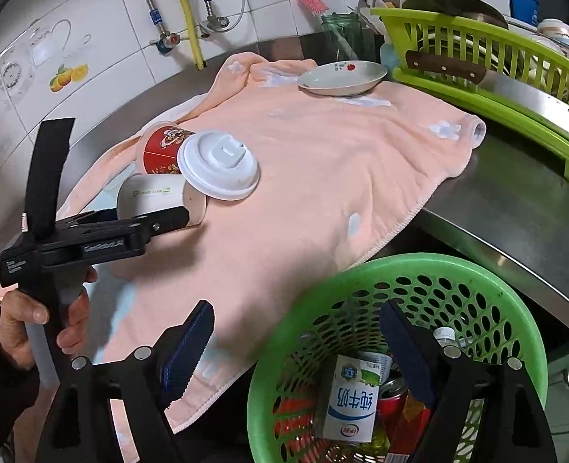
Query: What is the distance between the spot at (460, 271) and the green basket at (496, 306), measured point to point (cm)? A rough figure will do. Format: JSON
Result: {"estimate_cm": 6}
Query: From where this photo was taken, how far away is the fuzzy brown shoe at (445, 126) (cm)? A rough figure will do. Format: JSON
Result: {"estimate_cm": null}
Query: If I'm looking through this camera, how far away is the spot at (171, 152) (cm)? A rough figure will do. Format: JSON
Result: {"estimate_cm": 25}
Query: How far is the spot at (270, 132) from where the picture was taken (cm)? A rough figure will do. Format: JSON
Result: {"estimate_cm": 34}
